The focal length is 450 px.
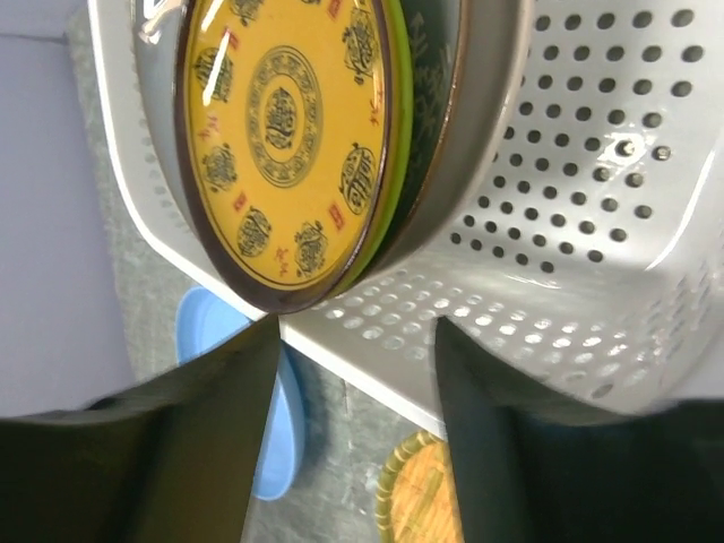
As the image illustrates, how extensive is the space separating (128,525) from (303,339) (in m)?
0.125

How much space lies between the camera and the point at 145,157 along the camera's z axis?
12.02 inches

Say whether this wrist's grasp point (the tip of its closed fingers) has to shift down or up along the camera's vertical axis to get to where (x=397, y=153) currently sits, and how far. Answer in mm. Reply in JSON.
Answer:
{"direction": "up", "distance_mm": 53}

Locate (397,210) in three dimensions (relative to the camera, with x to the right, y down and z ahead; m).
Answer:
(0.009, -0.019, 0.144)

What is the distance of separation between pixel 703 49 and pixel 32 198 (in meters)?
0.736

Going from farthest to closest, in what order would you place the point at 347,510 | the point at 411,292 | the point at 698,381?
the point at 347,510
the point at 411,292
the point at 698,381

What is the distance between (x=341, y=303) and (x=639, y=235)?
126 mm

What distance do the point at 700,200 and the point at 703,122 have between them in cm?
2.6

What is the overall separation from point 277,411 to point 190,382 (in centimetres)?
31.7

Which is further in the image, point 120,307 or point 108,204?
point 120,307

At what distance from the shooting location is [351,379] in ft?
0.563

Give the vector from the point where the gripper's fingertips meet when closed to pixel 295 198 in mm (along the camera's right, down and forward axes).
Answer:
(-25, -47, 32)

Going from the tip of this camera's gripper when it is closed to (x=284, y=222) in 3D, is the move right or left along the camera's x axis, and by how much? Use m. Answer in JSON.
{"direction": "left", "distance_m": 0.032}

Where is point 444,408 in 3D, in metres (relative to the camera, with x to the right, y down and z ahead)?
(0.021, 0.039, 0.125)

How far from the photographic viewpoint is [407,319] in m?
0.194

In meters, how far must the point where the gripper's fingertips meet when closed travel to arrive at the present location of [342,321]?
0.046

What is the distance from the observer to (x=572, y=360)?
0.507ft

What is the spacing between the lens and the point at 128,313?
646mm

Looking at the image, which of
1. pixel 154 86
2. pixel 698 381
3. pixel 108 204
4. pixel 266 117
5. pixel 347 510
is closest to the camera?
pixel 698 381

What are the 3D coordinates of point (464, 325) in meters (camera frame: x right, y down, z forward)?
(0.040, 0.024, 0.192)

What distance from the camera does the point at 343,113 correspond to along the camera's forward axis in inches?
6.01

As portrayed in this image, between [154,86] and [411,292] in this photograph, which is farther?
[154,86]

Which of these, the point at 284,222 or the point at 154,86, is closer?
the point at 284,222

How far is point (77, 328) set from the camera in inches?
25.93

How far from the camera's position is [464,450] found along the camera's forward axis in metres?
0.096

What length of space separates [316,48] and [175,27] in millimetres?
115

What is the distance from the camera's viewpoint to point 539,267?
199mm
